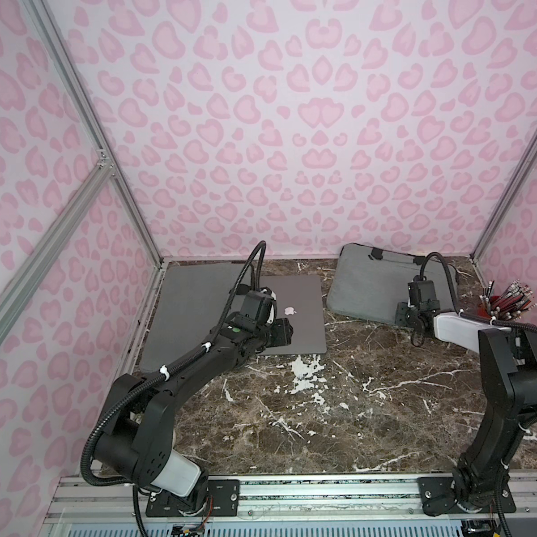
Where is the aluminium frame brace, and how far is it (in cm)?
(50, 236), 73.5 cm
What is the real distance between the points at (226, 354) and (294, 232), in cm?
67.9
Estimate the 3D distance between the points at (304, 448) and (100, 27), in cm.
108.0
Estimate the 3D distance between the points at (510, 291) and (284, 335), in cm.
61.2
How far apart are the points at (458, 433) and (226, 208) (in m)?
0.940
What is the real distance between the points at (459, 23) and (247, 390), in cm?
102.3
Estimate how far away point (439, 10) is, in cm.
73.6
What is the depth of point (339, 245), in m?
1.235
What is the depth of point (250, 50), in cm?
78.8
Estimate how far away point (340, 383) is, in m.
0.927
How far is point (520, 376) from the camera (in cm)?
51.8
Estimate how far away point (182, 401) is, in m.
0.501
